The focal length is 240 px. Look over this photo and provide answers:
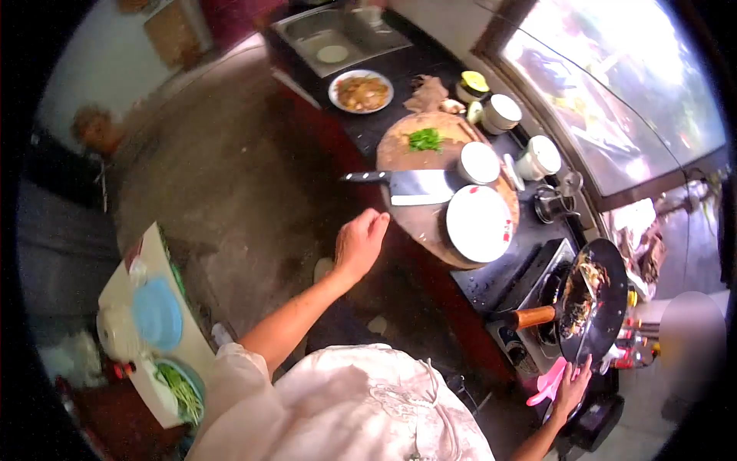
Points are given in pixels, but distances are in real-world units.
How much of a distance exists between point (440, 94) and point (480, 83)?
14.6 centimetres

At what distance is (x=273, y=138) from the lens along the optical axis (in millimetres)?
1211

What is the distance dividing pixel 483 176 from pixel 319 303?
0.439m

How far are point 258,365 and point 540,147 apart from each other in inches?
31.59

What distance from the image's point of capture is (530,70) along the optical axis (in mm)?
598

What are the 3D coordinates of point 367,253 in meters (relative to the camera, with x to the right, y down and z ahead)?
(-0.015, 0.038, 0.361)

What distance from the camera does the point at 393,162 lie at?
538 mm

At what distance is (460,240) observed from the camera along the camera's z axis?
0.495 meters

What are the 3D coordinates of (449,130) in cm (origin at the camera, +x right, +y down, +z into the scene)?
(19.0, -25.8, 56.3)

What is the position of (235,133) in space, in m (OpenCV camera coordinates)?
(-0.921, -0.618, 1.231)

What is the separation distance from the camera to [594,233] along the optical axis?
54.6cm

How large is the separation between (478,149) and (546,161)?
255mm

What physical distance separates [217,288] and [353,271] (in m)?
1.097

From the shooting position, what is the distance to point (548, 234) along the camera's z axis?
0.627 metres

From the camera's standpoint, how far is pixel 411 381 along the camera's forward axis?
32.3 cm

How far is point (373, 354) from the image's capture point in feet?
1.182

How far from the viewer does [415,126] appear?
55.7cm
